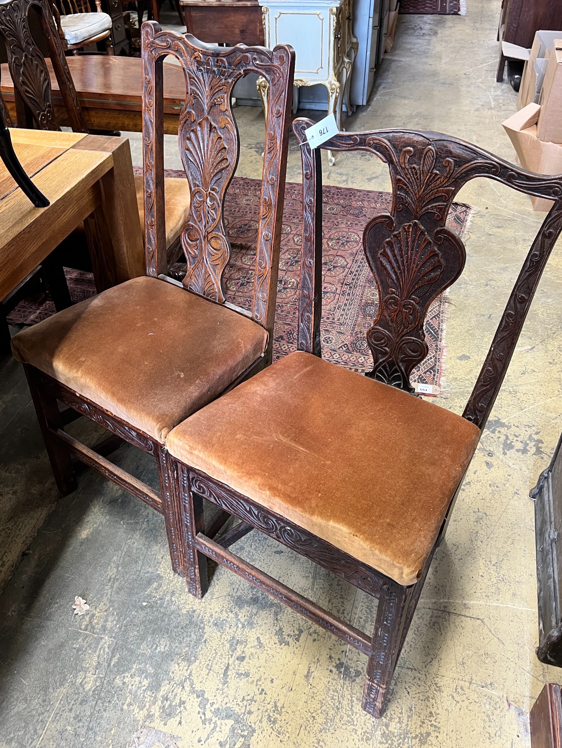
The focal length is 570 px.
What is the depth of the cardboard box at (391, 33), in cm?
499.2
